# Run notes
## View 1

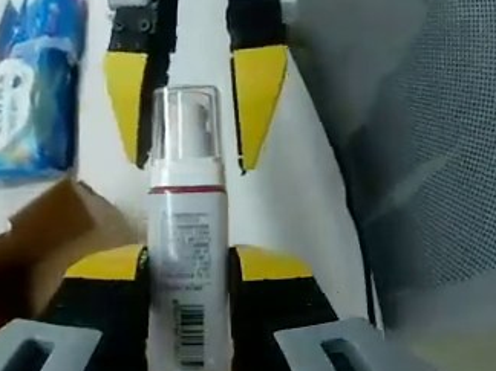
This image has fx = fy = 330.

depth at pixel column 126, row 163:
30 cm
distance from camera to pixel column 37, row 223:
21 cm
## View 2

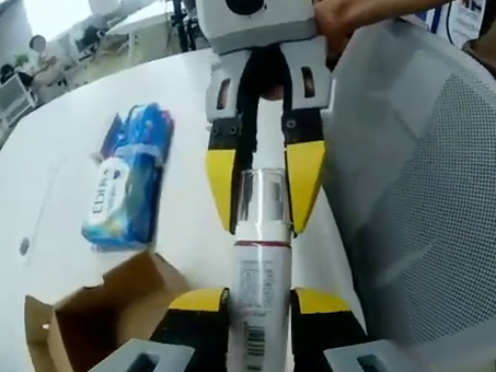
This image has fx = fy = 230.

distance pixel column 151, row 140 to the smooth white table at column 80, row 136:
31 cm
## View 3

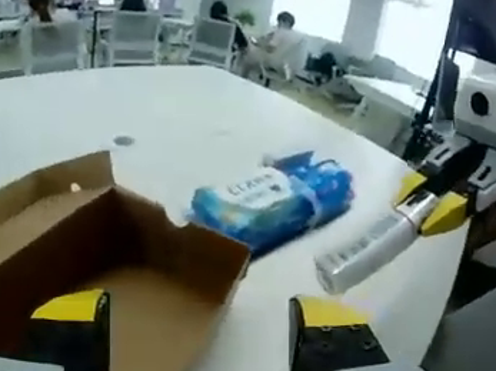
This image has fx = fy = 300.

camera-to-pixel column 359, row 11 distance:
440 cm
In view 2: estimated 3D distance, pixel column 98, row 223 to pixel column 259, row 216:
25 cm
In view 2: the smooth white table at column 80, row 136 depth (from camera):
48 cm
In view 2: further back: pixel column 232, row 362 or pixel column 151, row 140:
Pixel column 151, row 140
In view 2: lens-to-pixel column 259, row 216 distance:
11 cm
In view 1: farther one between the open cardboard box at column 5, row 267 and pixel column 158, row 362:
The open cardboard box at column 5, row 267
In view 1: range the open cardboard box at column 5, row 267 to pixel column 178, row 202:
23 cm
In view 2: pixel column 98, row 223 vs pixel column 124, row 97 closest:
Pixel column 98, row 223
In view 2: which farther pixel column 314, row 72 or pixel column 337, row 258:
Pixel column 337, row 258
